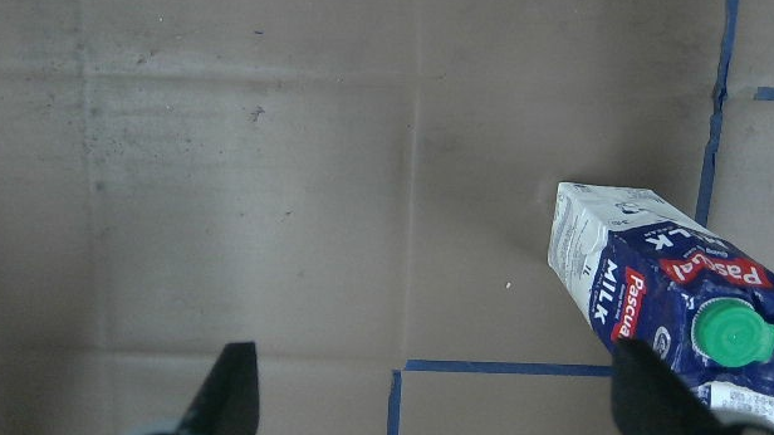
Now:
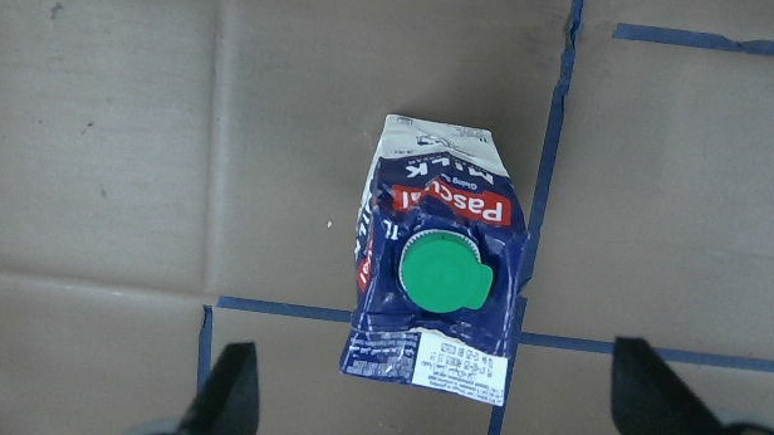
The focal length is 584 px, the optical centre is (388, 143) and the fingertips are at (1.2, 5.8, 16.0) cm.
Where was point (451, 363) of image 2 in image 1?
[743, 409]
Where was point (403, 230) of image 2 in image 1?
[698, 301]
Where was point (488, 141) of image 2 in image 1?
[662, 201]
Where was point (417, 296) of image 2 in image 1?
[718, 355]
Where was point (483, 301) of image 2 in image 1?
[771, 353]
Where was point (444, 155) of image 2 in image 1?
[673, 225]
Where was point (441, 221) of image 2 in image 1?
[726, 290]
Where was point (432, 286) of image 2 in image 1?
[729, 346]
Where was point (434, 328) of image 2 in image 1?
[725, 380]
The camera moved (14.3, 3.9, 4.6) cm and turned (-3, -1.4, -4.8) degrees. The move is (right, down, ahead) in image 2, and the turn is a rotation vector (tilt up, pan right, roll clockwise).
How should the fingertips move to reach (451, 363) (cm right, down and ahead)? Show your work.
Same point in image 1: (743, 409)
Lens distortion: small
Corrected for the turn = (743, 409) rotated by (3, 1.4, 4.8) degrees = (732, 405)
Disparity in x = 732 − 451 = 281 px
Pixels from centre = 732 − 388 = 344 px
Depth = (focal length × move right − pixels from centre × move ahead) / disparity = (584 × 14.3 − 344 × 4.6) / 281 = (8351.2 − 1582.4) / 281 = 6768.8 / 281 = 24.1 cm
Right of the camera = (x − centre x) × depth / focal length = (451 − 388) × 24.1 / 584 = 2.6 cm
Down from the camera = (y − centre y) × depth / focal length = (363 − 143) × 24.1 / 584 = 9.1 cm
Offset = (right, down, depth) − fingertips = (2.6, 9.1, 24.1) − (1.2, 5.8, 16.0) = (1.4, 3.3, 8.1) cm
Is that point where the fingertips would close? no
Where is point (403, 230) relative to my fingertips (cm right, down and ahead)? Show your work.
Same point in image 1: (698, 301)
Lens distortion: small
Corrected for the turn = (698, 301) rotated by (3, 1.4, 4.8) degrees = (699, 296)
Disparity in x = 699 − 403 = 296 px
Pixels from centre = 699 − 388 = 311 px
Depth = (focal length × move right − pixels from centre × move ahead) / disparity = (584 × 14.3 − 311 × 4.6) / 296 = (8351.2 − 1430.6) / 296 = 6920.6 / 296 = 23.4 cm
Right of the camera = (x − centre x) × depth / focal length = (403 − 388) × 23.4 / 584 = 0.6 cm
Down from the camera = (y − centre y) × depth / focal length = (230 − 143) × 23.4 / 584 = 3.5 cm
Offset = (right, down, depth) − fingertips = (0.6, 3.5, 23.4) − (1.2, 5.8, 16.0) = (-0.6, -2.3, 7.4) cm
Is that point where the fingertips would close? no
